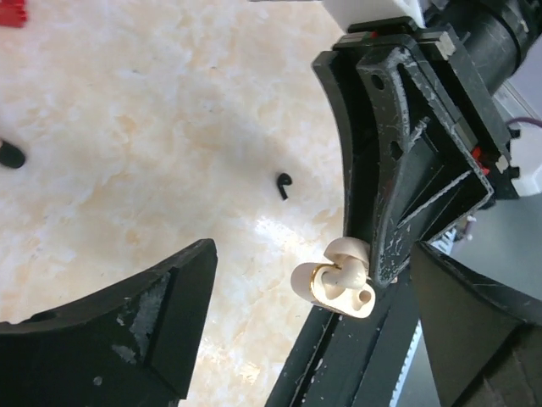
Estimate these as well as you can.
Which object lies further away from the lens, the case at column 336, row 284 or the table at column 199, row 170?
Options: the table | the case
the table
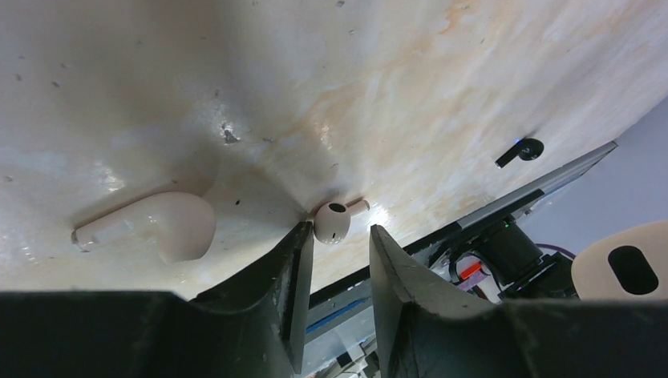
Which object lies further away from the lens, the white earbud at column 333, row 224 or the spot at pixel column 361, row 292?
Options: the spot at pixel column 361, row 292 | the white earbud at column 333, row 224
the spot at pixel column 361, row 292
